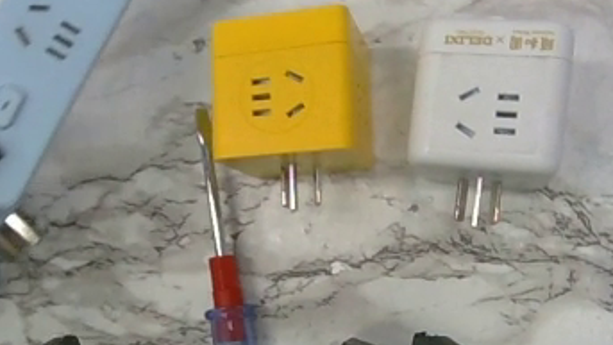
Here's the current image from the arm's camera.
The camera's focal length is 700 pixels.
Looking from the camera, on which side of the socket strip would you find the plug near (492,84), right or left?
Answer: Right
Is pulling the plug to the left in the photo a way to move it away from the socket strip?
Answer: No
